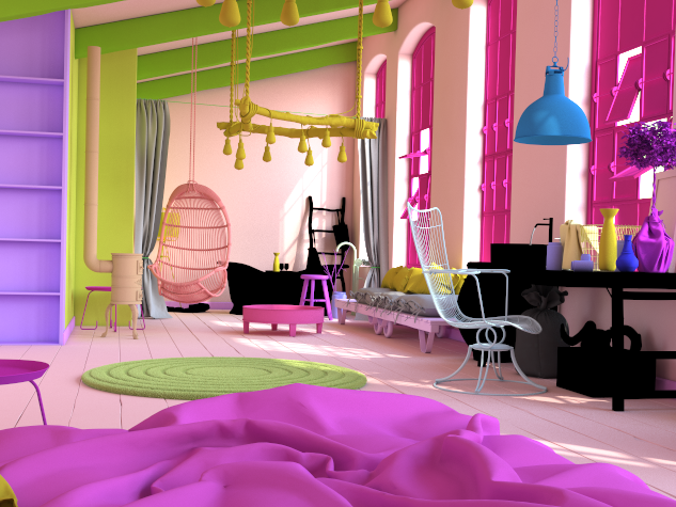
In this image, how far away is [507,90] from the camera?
9.42 metres

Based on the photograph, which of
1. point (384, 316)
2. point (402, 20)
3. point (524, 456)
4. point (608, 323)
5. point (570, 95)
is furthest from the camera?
point (402, 20)

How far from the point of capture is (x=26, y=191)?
858 centimetres

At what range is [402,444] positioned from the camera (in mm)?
2302

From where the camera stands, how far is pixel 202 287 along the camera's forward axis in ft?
33.0

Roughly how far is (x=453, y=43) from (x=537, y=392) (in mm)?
5273

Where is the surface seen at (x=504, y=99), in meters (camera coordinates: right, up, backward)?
(1.67, 1.54, -9.49)

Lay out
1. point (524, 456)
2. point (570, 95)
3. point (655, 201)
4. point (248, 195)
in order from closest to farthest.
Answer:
point (524, 456) < point (655, 201) < point (570, 95) < point (248, 195)

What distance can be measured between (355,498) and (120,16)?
27.8 feet

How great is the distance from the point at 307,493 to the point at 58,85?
7.52 meters

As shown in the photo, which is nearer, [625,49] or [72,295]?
[625,49]

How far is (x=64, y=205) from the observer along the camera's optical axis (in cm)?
843

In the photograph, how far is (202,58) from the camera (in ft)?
39.1

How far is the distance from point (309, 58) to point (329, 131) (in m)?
4.77

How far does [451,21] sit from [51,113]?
14.6 feet

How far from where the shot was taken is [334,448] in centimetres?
219

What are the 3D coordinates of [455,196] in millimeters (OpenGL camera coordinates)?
(1263, 607, -10170)

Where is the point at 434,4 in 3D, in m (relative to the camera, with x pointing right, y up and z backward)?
(1.12, 2.89, -11.06)

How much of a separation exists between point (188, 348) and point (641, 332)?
13.0ft

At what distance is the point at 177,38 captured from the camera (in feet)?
32.6

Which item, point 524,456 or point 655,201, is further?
point 655,201

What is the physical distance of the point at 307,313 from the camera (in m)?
9.90

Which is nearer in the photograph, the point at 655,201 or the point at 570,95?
the point at 655,201
